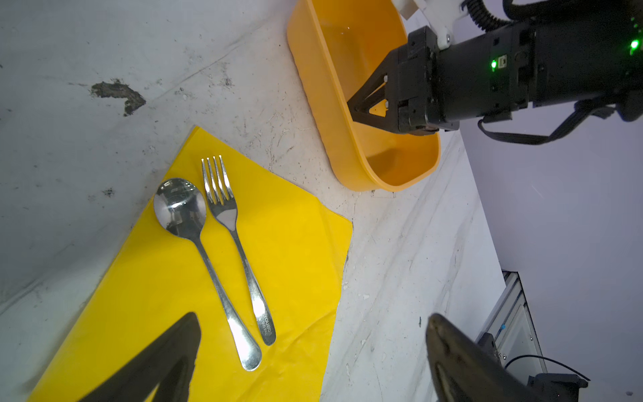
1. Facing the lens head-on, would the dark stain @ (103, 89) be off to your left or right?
right
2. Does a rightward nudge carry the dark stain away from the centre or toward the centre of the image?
toward the centre
